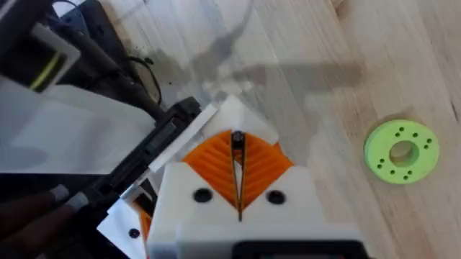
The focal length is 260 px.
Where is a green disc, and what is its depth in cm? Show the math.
Pixel: (400, 169)
Opposite edges: (401, 119), (401, 183)
Apparent size = 183 - 119 = 64 px
Real size ≈ 9.0 cm
Distance = focal length × real size / apparent size = 260 × 9.0 / 64 = 36.6 cm
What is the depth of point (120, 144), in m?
0.19
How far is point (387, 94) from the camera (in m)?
0.36
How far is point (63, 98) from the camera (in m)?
0.14
